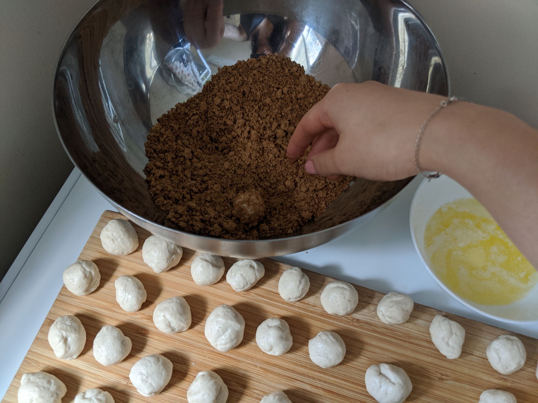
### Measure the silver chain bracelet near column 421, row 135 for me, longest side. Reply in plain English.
The longest measurement of the silver chain bracelet near column 421, row 135 is around 5.6cm.

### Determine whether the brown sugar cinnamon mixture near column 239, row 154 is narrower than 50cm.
Yes

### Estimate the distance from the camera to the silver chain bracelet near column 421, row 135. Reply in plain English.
From where the picture was taken, the silver chain bracelet near column 421, row 135 is about 37.4cm away.

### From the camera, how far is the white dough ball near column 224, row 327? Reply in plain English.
From the viewpoint of this photo, the white dough ball near column 224, row 327 is 47.4cm away.

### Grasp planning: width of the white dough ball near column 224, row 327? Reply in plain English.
The white dough ball near column 224, row 327 is roughly 3.6cm across.

